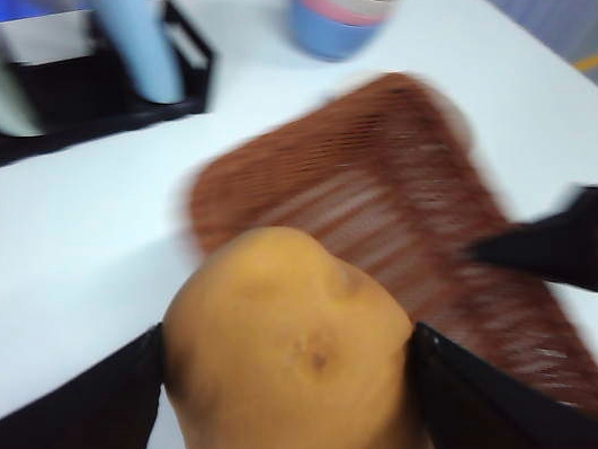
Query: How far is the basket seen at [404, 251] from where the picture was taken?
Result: ~42.7 cm
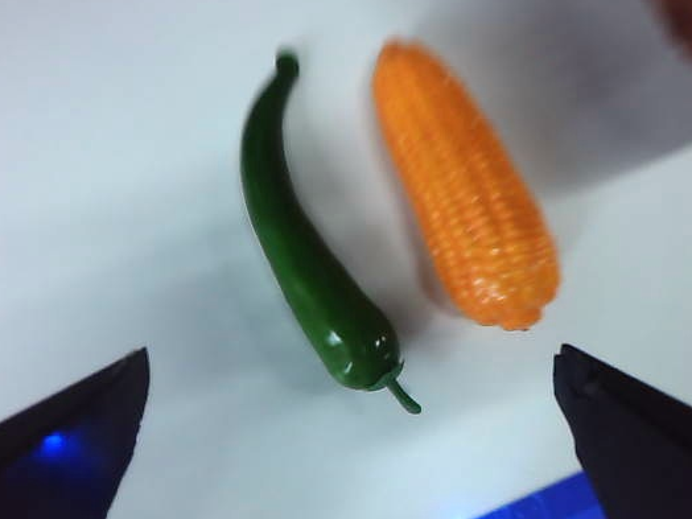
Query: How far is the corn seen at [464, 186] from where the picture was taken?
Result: ~22.2 cm
